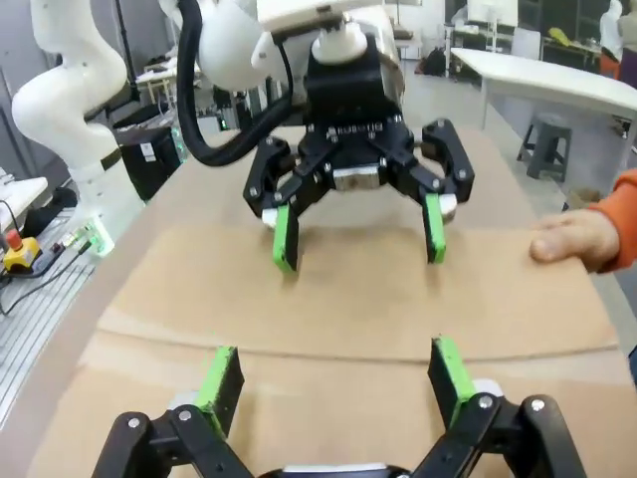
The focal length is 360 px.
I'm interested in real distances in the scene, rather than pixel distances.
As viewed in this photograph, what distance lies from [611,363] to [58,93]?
716mm

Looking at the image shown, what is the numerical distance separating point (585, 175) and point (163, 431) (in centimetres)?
285.9

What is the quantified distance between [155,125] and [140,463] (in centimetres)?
228.2

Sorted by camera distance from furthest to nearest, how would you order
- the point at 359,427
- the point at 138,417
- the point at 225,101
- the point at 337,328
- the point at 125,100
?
the point at 125,100 → the point at 225,101 → the point at 337,328 → the point at 359,427 → the point at 138,417

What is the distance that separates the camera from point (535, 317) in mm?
191

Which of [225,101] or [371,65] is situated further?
[225,101]

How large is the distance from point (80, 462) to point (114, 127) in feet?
9.184

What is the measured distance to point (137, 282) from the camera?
0.814 feet

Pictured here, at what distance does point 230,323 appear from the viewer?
0.693 feet

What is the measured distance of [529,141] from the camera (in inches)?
85.74

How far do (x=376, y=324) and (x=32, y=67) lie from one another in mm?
3730

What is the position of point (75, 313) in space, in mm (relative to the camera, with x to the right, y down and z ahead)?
(-295, 79, 360)

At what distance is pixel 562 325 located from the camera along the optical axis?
18.3 centimetres

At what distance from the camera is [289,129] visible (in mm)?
708

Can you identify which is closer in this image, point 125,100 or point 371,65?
point 371,65

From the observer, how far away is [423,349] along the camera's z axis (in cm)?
18.5

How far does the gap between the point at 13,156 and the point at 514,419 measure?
3531 mm

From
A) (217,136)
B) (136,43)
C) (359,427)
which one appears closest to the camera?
(359,427)

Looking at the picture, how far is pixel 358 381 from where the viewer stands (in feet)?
0.573

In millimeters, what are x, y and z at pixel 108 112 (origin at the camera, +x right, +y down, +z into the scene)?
(-1625, -1046, 2318)

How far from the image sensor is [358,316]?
0.682 ft

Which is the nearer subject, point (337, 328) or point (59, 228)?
point (337, 328)

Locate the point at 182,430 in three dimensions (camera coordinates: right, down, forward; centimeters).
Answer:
(-4.0, 5.3, 9.0)
